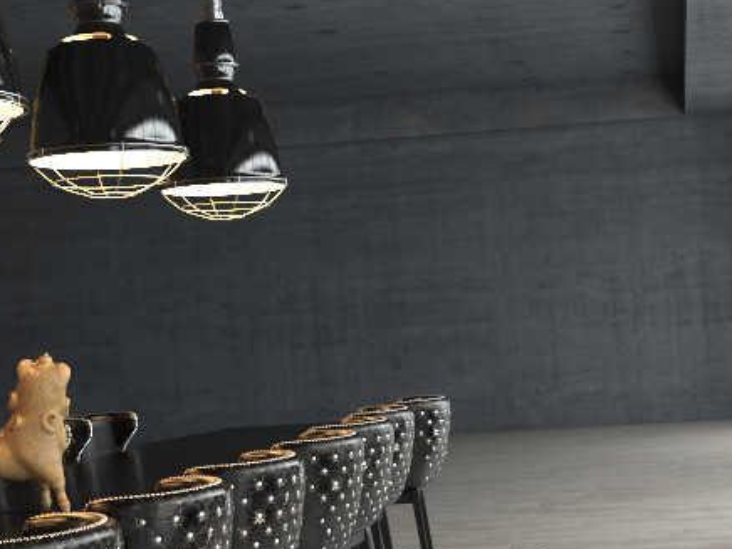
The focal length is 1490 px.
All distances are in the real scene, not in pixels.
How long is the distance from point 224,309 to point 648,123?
5.99 m

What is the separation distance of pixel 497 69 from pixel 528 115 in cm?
147

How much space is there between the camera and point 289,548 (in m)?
4.47

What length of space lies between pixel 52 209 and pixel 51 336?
1689 millimetres

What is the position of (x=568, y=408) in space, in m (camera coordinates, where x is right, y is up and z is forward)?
(2.57, -1.70, 18.73)

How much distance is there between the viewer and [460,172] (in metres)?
19.1

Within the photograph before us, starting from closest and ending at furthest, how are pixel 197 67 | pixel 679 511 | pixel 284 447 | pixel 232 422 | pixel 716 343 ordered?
1. pixel 284 447
2. pixel 197 67
3. pixel 679 511
4. pixel 716 343
5. pixel 232 422

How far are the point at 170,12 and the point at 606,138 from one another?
704cm

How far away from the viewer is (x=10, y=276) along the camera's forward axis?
20.3 metres

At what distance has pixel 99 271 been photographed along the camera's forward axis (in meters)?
20.1

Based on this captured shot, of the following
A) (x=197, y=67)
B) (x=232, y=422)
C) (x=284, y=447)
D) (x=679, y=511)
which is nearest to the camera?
(x=284, y=447)

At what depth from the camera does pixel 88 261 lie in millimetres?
20109

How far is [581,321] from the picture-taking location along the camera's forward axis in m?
18.7

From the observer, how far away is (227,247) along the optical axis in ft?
64.7

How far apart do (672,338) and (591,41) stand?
4.42 metres

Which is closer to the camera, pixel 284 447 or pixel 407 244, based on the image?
pixel 284 447

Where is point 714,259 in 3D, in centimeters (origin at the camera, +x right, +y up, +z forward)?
(436, 20, 1840)

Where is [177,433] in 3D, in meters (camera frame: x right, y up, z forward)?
(-2.48, -2.11, 19.81)

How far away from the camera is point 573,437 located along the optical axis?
1726 cm

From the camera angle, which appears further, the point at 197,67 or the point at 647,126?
the point at 647,126

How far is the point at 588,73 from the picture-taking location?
59.0ft

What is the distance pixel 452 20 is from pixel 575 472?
4497mm

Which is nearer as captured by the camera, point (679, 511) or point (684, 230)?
point (679, 511)
